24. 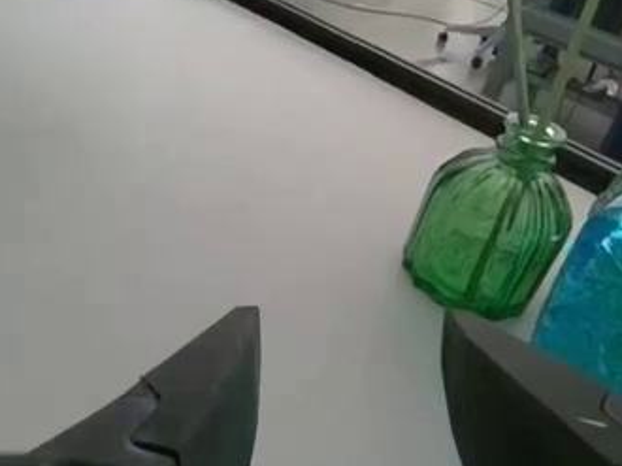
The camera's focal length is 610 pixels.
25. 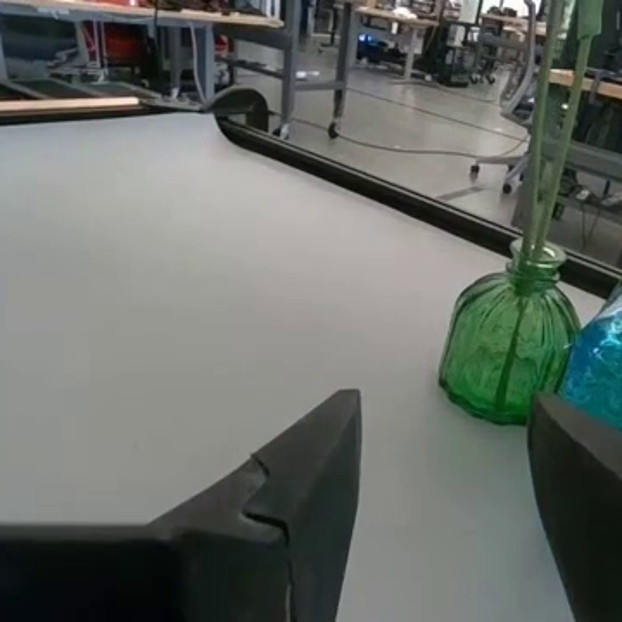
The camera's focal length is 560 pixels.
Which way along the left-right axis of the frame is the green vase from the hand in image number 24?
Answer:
right
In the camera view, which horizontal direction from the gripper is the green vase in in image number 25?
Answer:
right
